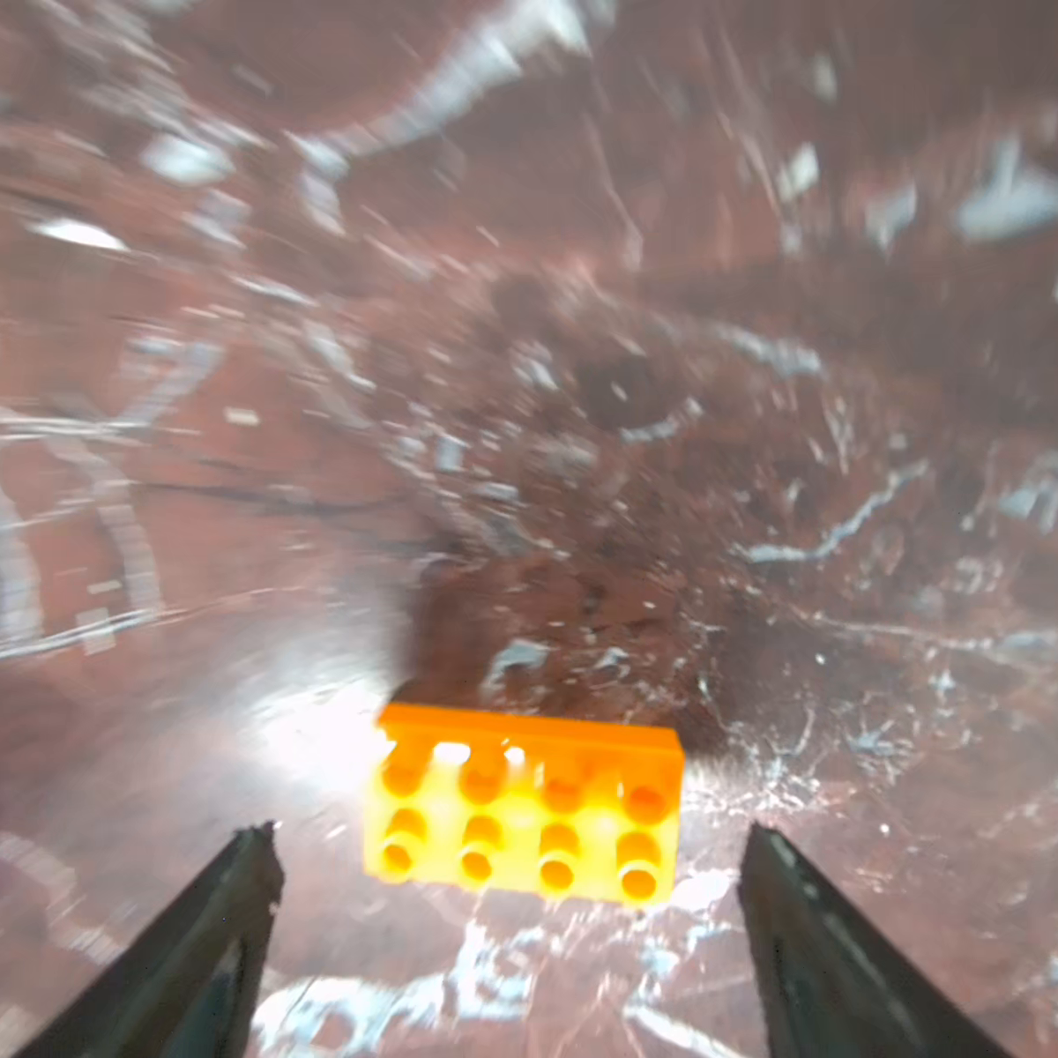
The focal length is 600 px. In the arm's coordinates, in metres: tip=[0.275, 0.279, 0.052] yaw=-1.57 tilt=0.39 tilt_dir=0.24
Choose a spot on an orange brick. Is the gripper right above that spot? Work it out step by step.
Orange brick: pixel (510, 802)
Going straight down, the gripper lands at: (517, 793)
Gap right in the image ≈ -0.002 m
Gap up in the image ≈ -0.002 m
Image right, in the arm's axes = (cos(yaw), sin(yaw)) = (cos(-1.57), sin(-1.57)) = (0.001, -1.000)
Image up, in the arm's axes = (-sin(yaw), cos(yaw)) = (1.000, 0.001)
Move = gap right × image right + gap up × image up = -0.002 × (0.001, -1.000) + (-0.002) × (1.000, 0.001) = (-0.002, 0.002) m
Target = tip + move = (0.275, 0.279) + (-0.002, 0.002) = (0.273, 0.281) m
Distance to move = √((-0.002)² + 0.002²) = 0.003 m
Lined up (within 0.02 m)? 0.003 < 0.02, so yes
